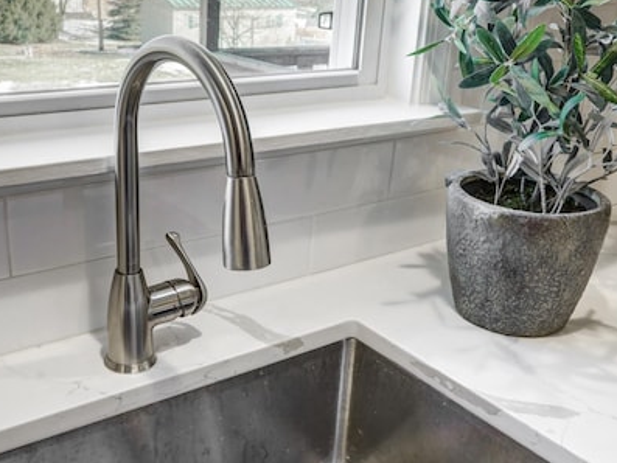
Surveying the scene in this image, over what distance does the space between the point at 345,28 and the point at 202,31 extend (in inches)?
10.4

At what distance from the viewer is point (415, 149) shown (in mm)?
1160

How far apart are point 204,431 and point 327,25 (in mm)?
658

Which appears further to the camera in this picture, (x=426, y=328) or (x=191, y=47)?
(x=426, y=328)

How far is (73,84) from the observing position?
921mm

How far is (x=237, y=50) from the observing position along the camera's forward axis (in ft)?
3.51

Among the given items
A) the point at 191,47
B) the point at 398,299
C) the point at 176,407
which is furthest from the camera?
the point at 398,299

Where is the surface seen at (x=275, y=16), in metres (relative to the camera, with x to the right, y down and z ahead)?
(-0.05, -0.33, 1.09)

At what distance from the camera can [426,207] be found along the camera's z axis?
4.01 ft

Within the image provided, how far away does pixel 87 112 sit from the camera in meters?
0.92

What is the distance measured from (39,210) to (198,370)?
0.86 feet

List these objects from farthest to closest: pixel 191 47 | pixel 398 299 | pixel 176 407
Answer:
pixel 398 299, pixel 176 407, pixel 191 47

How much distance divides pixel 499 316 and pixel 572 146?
0.78 ft

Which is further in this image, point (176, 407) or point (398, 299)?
point (398, 299)

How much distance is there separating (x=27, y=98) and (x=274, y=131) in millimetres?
319

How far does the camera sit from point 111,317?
2.68 feet

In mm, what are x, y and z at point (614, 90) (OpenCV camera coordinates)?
(356, -164, 854)

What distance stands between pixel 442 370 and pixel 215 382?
276 mm

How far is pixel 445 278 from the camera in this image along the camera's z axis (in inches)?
44.7

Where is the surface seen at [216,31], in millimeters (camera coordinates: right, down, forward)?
(-133, -290, 1039)

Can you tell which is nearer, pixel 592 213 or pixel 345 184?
pixel 592 213

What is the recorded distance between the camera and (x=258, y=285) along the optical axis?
1056mm

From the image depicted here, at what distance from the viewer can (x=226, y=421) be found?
0.91 metres
